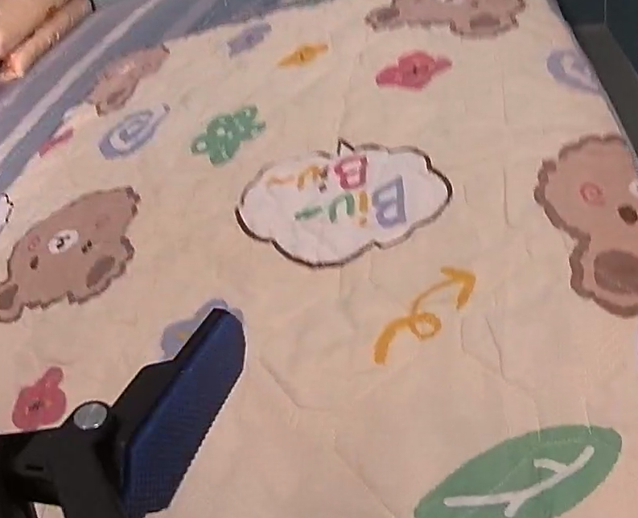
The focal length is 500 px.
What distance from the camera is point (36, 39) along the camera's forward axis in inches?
59.35

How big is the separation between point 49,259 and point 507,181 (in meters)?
0.50

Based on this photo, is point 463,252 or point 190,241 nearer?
point 463,252

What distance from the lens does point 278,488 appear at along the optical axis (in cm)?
27.0

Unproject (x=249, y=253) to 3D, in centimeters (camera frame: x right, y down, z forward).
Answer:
(-6.0, -0.3, 42.4)

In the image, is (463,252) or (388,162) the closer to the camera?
(463,252)

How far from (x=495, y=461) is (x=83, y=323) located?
376mm

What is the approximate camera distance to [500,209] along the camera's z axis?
0.35m

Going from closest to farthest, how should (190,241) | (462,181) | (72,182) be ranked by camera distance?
(462,181) < (190,241) < (72,182)

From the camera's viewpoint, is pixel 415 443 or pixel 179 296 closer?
pixel 415 443

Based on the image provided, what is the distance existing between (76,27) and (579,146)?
2.01 meters

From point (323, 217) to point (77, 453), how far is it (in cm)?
35.3

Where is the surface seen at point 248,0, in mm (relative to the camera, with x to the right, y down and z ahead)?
(-211, -640, 1135)

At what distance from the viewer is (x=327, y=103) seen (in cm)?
53.5

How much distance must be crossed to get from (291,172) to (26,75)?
150.5cm

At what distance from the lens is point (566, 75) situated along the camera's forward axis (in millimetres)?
440

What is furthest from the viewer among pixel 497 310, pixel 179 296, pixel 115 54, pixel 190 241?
pixel 115 54

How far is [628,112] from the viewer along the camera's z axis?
110.2cm

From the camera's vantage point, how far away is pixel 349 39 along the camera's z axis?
61.3cm

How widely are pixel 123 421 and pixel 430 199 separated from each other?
334 mm

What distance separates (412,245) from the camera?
1.185 ft

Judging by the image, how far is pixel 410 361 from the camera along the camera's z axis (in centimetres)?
29.6

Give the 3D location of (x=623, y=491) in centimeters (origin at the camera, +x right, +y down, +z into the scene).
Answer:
(13.7, 12.4, 19.0)
